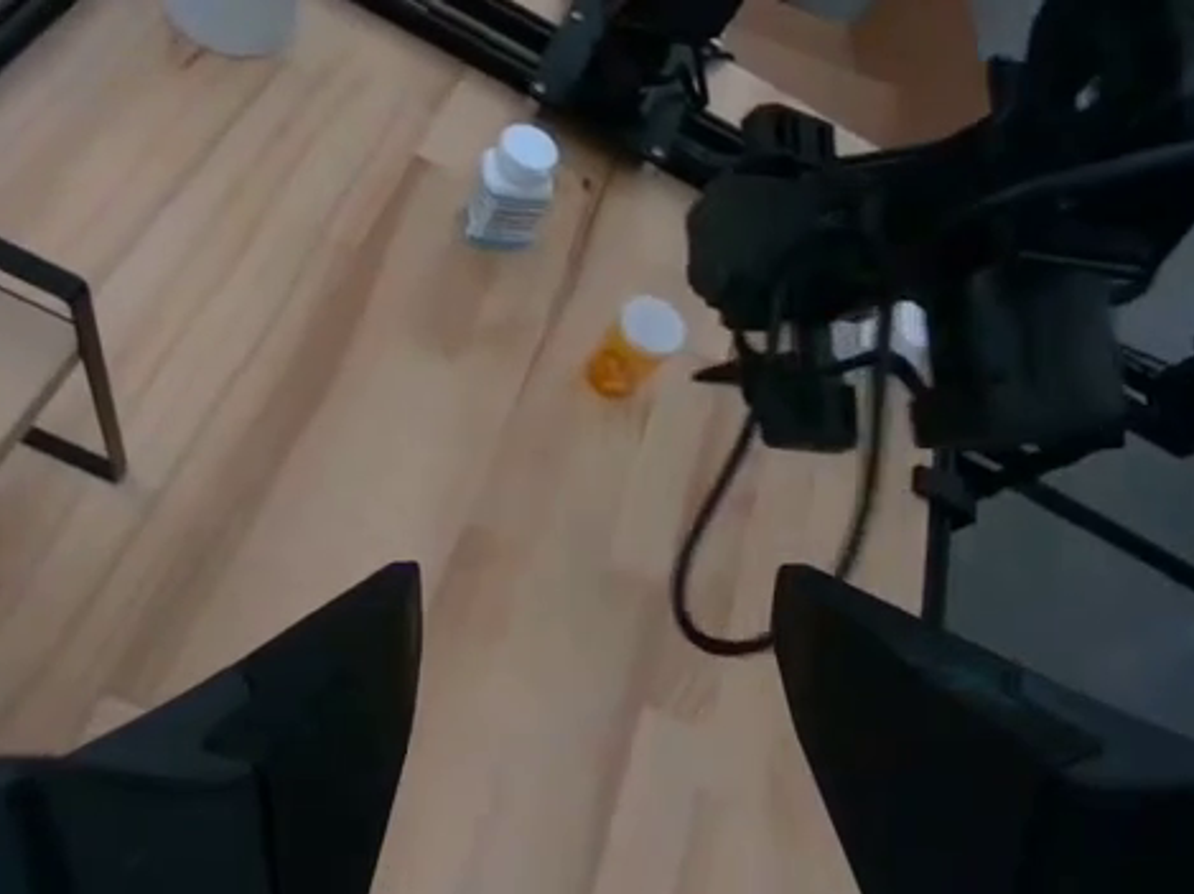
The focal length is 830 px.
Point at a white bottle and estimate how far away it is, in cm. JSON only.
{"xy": [510, 202], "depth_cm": 55.4}
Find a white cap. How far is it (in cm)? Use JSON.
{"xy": [650, 322], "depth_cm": 53.2}
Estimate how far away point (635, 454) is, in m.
0.570
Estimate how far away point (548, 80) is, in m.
0.657
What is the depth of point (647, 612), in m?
0.525
